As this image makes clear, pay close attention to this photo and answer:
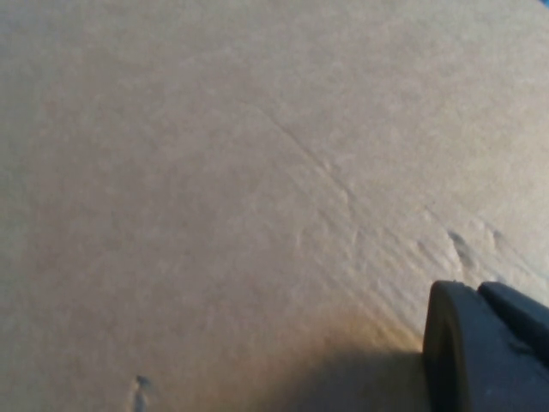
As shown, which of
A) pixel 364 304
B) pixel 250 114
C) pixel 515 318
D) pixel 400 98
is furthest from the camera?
pixel 400 98

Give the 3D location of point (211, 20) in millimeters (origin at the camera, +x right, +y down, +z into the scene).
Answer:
(-19, -56, 154)

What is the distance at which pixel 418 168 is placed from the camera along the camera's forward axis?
0.146 metres

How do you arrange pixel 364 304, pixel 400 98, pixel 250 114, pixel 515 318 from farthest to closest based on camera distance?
1. pixel 400 98
2. pixel 250 114
3. pixel 364 304
4. pixel 515 318

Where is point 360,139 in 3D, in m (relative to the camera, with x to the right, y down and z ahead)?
(0.024, -0.020, 0.145)

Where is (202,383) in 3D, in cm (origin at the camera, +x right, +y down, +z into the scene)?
(-1.4, 3.2, 9.8)

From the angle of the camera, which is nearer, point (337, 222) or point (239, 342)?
point (239, 342)

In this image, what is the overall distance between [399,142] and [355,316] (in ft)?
0.189

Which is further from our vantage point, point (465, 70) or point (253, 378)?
point (465, 70)

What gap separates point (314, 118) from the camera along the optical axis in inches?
5.68

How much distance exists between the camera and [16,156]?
113 mm

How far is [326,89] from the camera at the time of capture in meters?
0.152

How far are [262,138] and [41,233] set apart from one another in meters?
0.058

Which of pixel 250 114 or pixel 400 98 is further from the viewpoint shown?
pixel 400 98

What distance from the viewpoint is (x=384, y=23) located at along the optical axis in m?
0.178

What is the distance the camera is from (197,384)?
98mm

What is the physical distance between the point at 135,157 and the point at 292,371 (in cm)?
5.9

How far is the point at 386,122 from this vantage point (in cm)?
15.2

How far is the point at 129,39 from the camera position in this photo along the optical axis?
141 millimetres

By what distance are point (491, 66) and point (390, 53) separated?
4.0 cm

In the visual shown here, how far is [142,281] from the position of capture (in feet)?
0.346

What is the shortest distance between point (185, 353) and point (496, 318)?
5.9cm

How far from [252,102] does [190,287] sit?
0.188 ft
